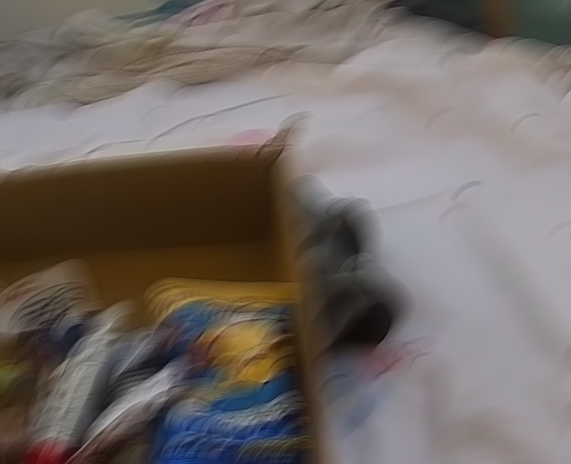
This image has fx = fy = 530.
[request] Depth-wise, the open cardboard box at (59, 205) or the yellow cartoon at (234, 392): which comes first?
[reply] The yellow cartoon
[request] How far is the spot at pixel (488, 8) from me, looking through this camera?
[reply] 1.222 metres
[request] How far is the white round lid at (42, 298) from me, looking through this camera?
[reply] 0.327 metres
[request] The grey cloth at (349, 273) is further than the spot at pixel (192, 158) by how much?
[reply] 0.077 metres
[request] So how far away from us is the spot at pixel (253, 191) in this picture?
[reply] 0.327 metres
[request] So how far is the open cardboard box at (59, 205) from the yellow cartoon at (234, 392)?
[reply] 0.165 metres
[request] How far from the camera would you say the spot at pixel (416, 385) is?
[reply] 0.349 metres
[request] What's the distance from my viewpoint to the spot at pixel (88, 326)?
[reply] 0.303 metres
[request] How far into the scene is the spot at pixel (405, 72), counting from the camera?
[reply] 0.855 metres
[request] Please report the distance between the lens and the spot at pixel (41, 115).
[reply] 0.840 metres
